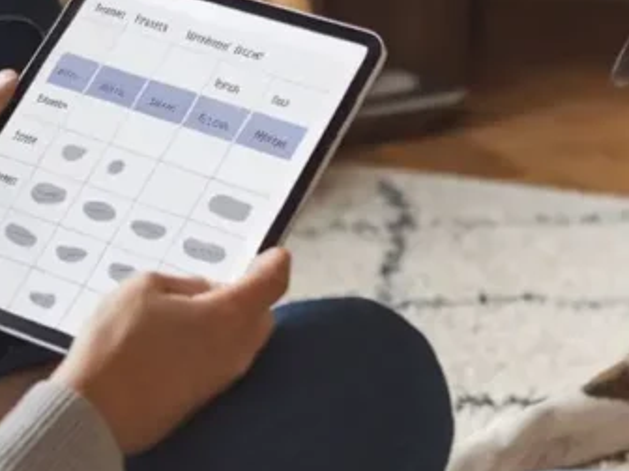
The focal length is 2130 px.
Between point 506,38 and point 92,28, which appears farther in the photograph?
point 506,38

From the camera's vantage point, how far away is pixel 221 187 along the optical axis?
4.12 ft

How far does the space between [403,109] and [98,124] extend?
187 cm

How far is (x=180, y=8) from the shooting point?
4.51 ft

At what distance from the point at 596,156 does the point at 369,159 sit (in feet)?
1.09

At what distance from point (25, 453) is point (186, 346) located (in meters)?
0.11

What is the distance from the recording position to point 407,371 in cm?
116

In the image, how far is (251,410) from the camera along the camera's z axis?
110cm

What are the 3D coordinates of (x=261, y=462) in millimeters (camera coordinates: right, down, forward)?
(-27, 116, 1091)

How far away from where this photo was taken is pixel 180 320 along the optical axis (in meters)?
1.06

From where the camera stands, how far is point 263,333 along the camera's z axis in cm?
111

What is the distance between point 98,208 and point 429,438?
0.25m

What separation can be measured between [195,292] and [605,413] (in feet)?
3.23

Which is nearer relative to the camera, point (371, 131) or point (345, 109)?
point (345, 109)

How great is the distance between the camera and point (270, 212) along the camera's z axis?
123 centimetres

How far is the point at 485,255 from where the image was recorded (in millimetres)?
2607

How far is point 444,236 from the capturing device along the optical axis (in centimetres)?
268

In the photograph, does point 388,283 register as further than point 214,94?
Yes

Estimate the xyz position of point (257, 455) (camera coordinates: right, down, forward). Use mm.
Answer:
(-29, 113, 1091)

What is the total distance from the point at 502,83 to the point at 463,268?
988mm

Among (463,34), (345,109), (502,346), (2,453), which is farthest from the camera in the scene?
(463,34)

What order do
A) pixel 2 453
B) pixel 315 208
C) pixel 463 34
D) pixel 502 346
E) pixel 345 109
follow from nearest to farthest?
1. pixel 2 453
2. pixel 345 109
3. pixel 502 346
4. pixel 315 208
5. pixel 463 34

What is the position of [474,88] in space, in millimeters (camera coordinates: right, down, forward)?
(261, -240, 3469)
